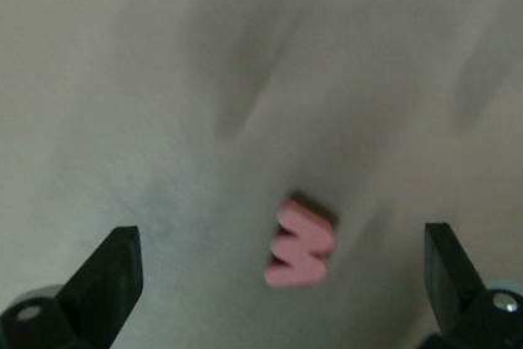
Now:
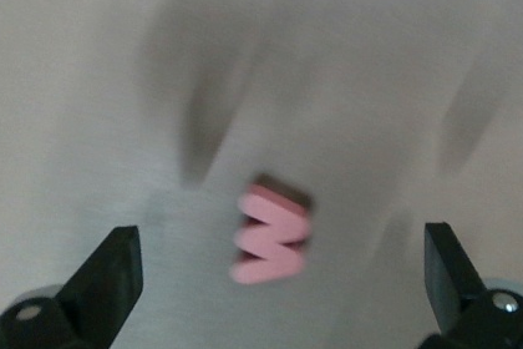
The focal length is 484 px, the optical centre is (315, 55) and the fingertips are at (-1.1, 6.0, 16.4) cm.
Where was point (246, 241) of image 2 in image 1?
[278, 249]
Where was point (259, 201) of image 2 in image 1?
[293, 215]
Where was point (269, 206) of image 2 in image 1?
[302, 221]
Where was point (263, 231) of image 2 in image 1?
[294, 242]
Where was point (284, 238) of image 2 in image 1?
[312, 249]
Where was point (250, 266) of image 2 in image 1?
[280, 271]
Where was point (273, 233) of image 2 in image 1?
[303, 245]
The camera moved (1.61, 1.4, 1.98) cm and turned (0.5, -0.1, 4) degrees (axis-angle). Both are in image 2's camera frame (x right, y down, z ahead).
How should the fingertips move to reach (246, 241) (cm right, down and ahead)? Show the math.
Same point in image 1: (278, 249)
Lens distortion: small
With the camera's turn undone = (278, 249) rotated by (-0.5, 0.1, -4) degrees = (293, 256)
Shift in x = 293 − 246 = 47 px
Pixels from centre = 293 − 315 = -22 px
Depth = (focal length × move right − pixels from centre × move ahead) / shift = (484 × 1.61 − (-22) × 1.98) / 47 = (779.24 − (-43.56)) / 47 = 822.8 / 47 = 17.5 cm
Right of the camera = (x − centre x) × depth / focal length = (246 − 315) × 17.5 / 484 = -2.5 cm
Down from the camera = (y − centre y) × depth / focal length = (241 − 55) × 17.5 / 484 = 6.7 cm
Offset = (right, down, depth) − fingertips = (-2.5, 6.7, 17.5) − (-1.1, 6.0, 16.4) = (-1.4, 0.7, 1.1) cm
Would the fingertips close on that exact spot? maybe
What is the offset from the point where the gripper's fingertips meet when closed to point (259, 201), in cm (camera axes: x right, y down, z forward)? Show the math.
Same point in image 1: (293, 215)
Lens distortion: small
With the camera's turn undone = (293, 215) rotated by (-0.5, 0.1, -4) degrees = (305, 221)
Shift in x = 305 − 259 = 46 px
Pixels from centre = 305 − 315 = -10 px
Depth = (focal length × move right − pixels from centre × move ahead) / shift = (484 × 1.61 − (-10) × 1.98) / 46 = (779.24 − (-19.8)) / 46 = 799.04 / 46 = 17.4 cm
Right of the camera = (x − centre x) × depth / focal length = (259 − 315) × 17.4 / 484 = -2.0 cm
Down from the camera = (y − centre y) × depth / focal length = (201 − 55) × 17.4 / 484 = 5.2 cm
Offset = (right, down, depth) − fingertips = (-2.0, 5.2, 17.4) − (-1.1, 6.0, 16.4) = (-0.9, -0.8, 1.0) cm
Would the fingertips close on that exact spot? maybe
